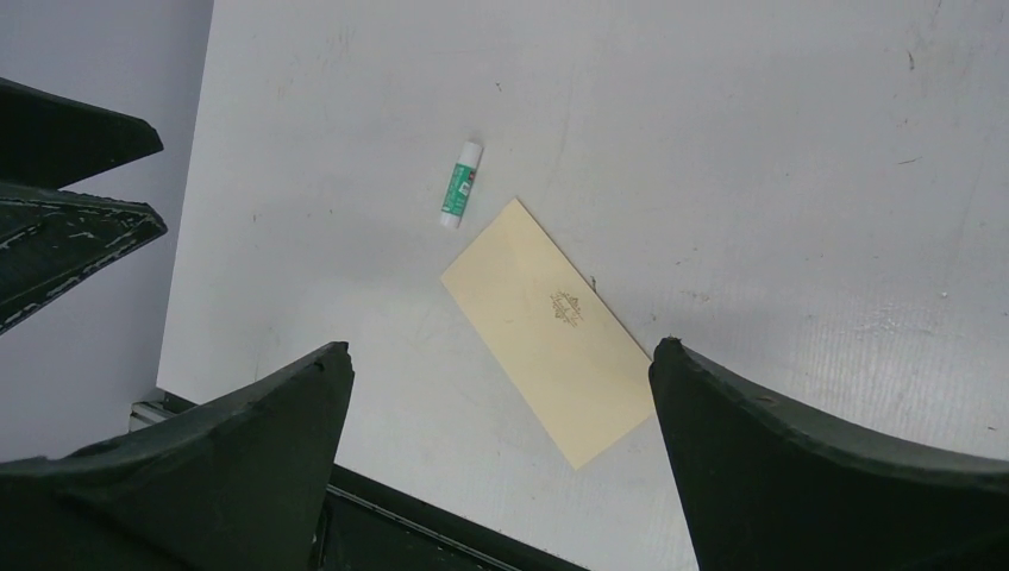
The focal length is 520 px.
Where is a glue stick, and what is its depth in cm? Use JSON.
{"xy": [464, 173], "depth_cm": 48.5}
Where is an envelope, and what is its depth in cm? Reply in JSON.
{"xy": [572, 359], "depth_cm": 43.7}
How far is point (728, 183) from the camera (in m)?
0.387
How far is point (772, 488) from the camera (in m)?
0.082
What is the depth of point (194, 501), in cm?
7.4
